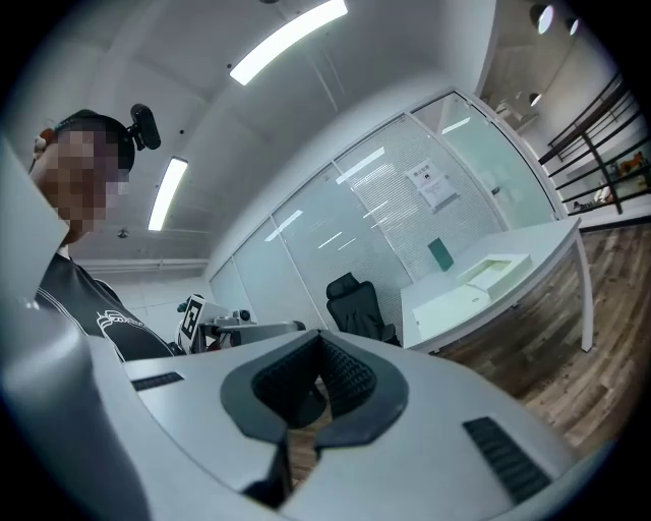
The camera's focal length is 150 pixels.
<question>How far does the camera sit from point (283, 317)? Answer in m. Number only.</question>
<answer>2.05</answer>
<question>How far does the camera sit from point (238, 133)? Answer in m. Number only.</question>
<answer>1.88</answer>
<question>How far does the camera sit from point (195, 216)? Answer in m. Number only.</question>
<answer>2.60</answer>
<question>How far does the camera sit from point (241, 240)? Answer in m. Number only.</question>
<answer>2.40</answer>
<question>How far does the camera sit from point (380, 211)? Answer in m. Number only.</question>
<answer>1.54</answer>
